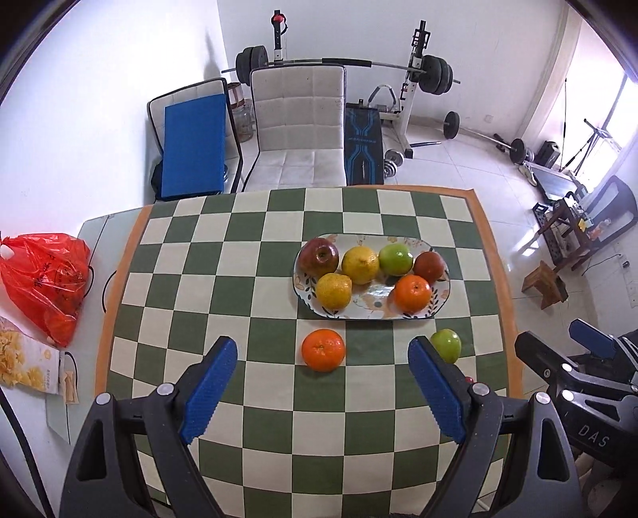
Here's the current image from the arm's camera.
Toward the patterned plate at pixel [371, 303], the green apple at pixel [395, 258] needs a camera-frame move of 3.7 cm to the left, 7.4 cm down and 1.5 cm forward.
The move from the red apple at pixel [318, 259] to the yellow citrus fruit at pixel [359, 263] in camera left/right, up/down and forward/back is 6.3 cm to the right, 0.6 cm down and 0.7 cm back.
